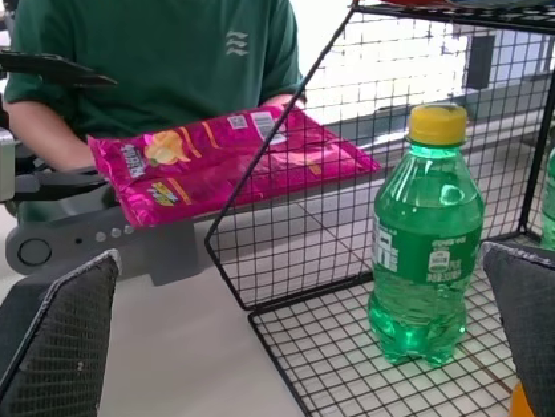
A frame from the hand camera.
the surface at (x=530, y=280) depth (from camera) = 8.8 centimetres
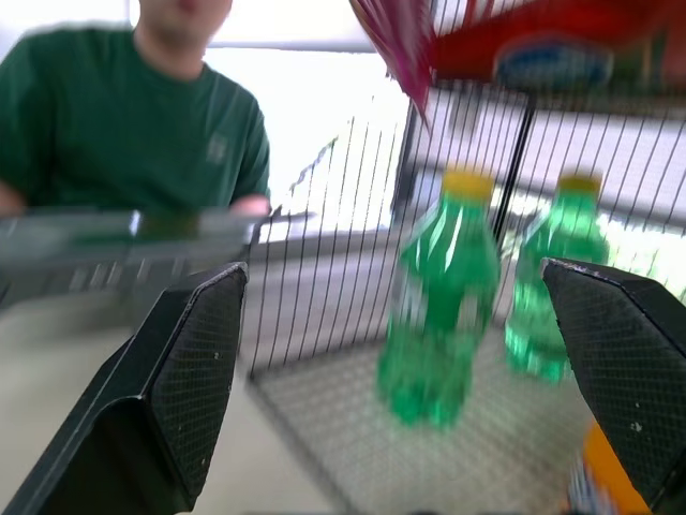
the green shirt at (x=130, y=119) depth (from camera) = 70.7 centimetres
